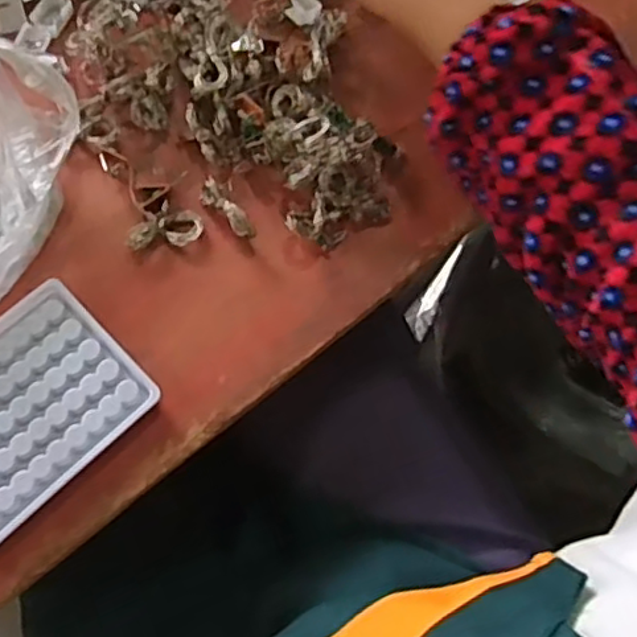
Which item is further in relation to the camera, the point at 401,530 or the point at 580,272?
the point at 401,530

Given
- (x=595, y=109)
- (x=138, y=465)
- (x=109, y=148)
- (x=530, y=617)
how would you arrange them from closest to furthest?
(x=530, y=617), (x=595, y=109), (x=138, y=465), (x=109, y=148)

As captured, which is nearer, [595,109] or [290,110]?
[595,109]

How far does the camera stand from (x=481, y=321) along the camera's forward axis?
2.523 feet

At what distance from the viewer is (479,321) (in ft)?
2.54

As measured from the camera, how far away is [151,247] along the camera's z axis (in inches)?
17.18

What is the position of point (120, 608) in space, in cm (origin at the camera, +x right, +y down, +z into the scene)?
(-11.9, 17.3, 44.6)

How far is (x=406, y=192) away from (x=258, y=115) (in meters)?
0.10

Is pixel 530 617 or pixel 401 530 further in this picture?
pixel 401 530

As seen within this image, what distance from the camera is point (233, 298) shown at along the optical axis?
432 mm

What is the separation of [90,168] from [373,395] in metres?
0.23

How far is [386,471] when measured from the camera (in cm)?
48.2

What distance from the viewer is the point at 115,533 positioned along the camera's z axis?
45.8 cm

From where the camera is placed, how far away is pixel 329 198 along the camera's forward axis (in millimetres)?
440

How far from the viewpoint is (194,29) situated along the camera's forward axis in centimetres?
46.0

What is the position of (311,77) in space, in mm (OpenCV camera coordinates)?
(-6, -155, 480)

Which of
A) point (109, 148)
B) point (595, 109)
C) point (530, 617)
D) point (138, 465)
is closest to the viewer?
point (530, 617)

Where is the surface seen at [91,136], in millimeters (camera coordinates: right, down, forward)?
(-141, -113, 454)

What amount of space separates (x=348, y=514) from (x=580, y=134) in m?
0.26

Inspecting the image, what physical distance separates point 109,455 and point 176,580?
10.9 centimetres

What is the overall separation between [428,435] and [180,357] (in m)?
0.17

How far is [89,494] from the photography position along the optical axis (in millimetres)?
387

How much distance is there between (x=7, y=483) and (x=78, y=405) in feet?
0.17
